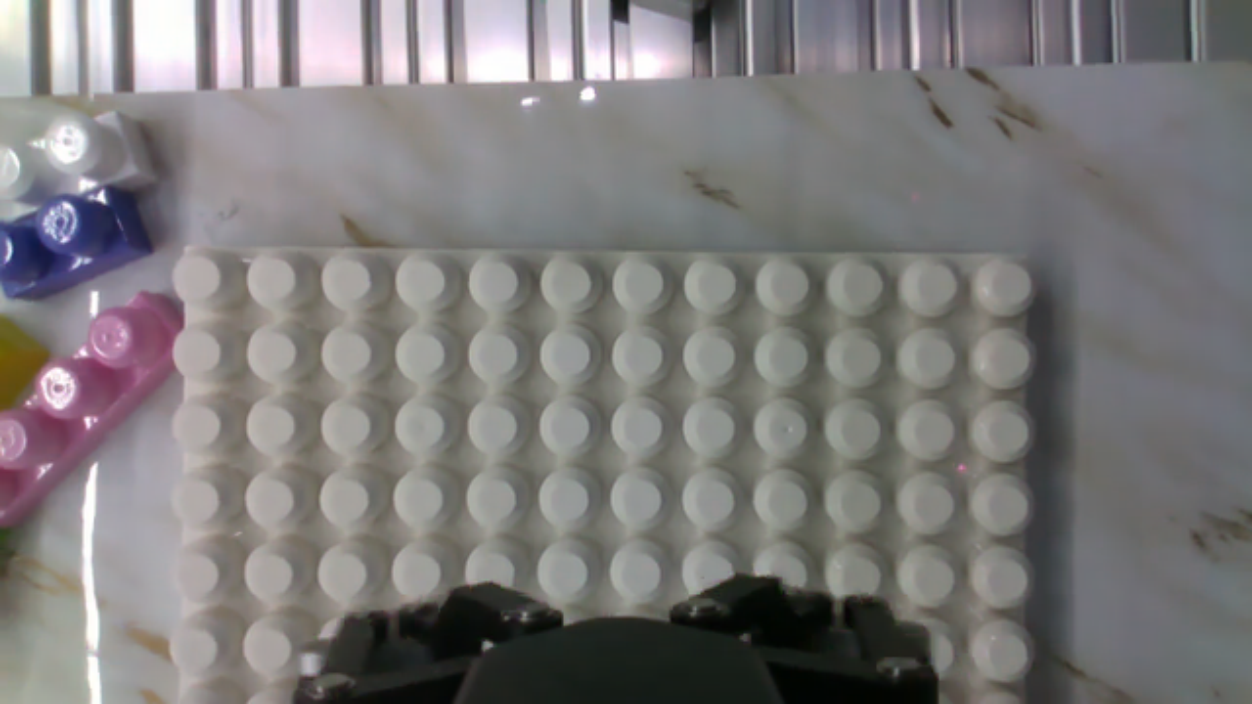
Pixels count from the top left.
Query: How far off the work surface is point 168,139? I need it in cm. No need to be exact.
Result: Its height is 0 cm.
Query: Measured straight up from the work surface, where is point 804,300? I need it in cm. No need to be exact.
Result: Its height is 4 cm.
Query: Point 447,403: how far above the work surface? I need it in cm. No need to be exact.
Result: It's 3 cm up.
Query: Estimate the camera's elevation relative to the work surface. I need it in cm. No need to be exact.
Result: The camera is at 42 cm.
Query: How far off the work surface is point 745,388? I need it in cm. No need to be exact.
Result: Its height is 3 cm.
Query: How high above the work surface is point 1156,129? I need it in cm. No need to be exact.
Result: It's 0 cm up.
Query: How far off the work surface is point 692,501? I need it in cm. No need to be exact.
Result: It's 3 cm up.
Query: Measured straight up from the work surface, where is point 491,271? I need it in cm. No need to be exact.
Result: It's 4 cm up.
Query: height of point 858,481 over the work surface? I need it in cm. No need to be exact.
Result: Its height is 4 cm.
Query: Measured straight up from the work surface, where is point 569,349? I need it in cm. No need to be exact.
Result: Its height is 4 cm.
